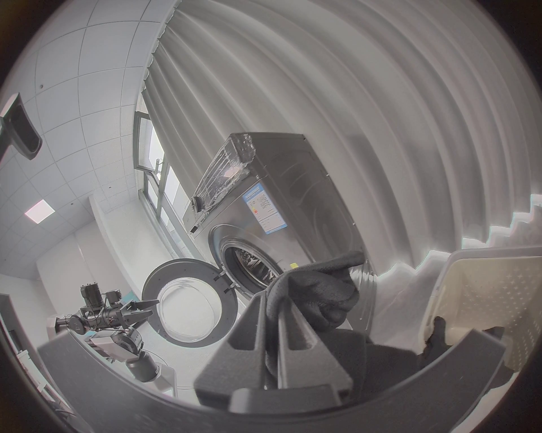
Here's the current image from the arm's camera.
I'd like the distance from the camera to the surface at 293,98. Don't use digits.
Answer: Fifty-four centimetres
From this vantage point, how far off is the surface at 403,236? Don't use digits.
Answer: Fifty-two centimetres
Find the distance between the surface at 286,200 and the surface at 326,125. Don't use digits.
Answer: Forty-eight centimetres
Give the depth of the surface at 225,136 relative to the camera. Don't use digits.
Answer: Eighty-three centimetres
